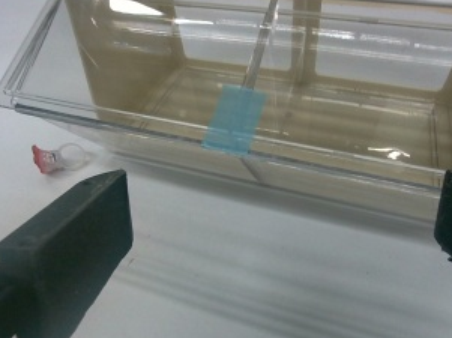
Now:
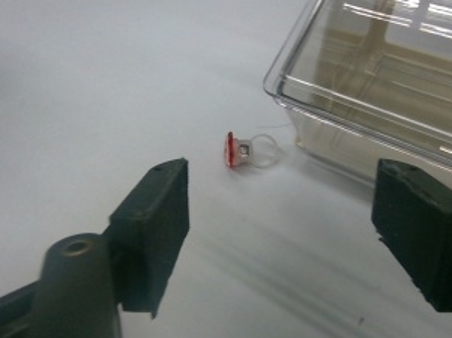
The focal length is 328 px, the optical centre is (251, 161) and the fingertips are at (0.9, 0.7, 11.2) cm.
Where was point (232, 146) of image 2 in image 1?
[38, 156]
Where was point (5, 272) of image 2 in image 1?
out of view
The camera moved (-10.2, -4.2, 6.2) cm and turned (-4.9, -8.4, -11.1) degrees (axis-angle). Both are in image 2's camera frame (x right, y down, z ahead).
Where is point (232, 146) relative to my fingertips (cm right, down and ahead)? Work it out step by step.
In image 1: (38, 156)
Lens distortion: small
With the camera's turn undone = (38, 156) rotated by (4.9, 8.4, 11.1) degrees = (106, 96)
Disparity in x = 106 - 232 = -126 px
Pixels from centre = 106 - 251 = -145 px
Depth = (focal length * move right - pixels from centre * move ahead) / disparity = (328 * (-10.2) - (-145) * 6.2) / (-126) = (-3345.6 - (-899)) / (-126) = -2446.6 / (-126) = 19.4 cm
Right of the camera = (x - centre x) * depth / focal length = (232 - 251) * 19.4 / 328 = -1.1 cm
Down from the camera = (y - centre y) * depth / focal length = (146 - 161) * 19.4 / 328 = -0.9 cm
Offset = (right, down, depth) - fingertips = (-1.1, -0.9, 19.4) - (0.9, 0.7, 11.2) = (-2.0, -1.6, 8.2) cm
Would the fingertips close on that exact spot? no
